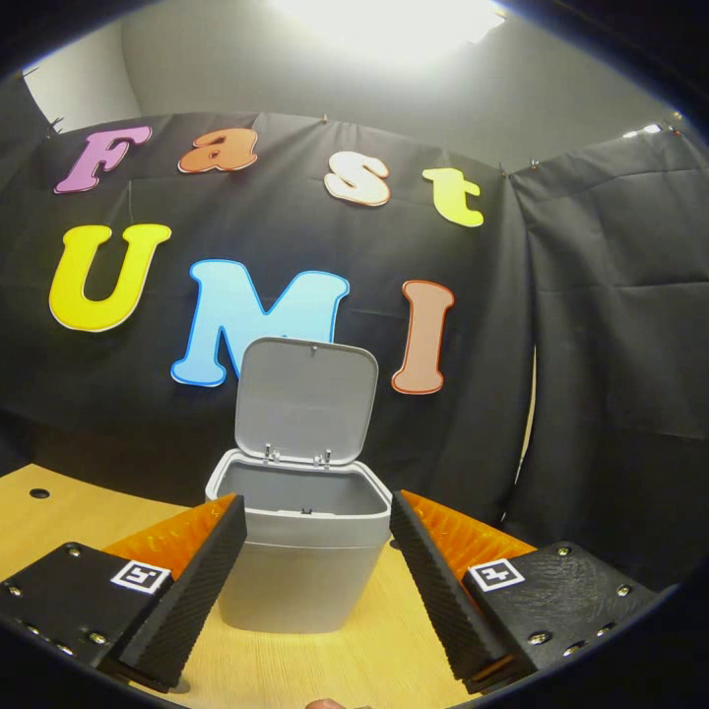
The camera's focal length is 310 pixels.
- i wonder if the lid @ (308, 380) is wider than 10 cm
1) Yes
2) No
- 1
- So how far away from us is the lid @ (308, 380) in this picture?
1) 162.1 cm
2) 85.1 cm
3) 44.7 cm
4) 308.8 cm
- 3
